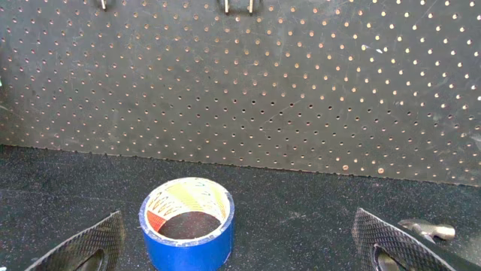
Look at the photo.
- tool-frame planar fingertip move to the tape roll near (188, 224) (cm): left 6.1 and down 14.6
- distance from camera to the tape roll near (188, 224) (cm): 28.1
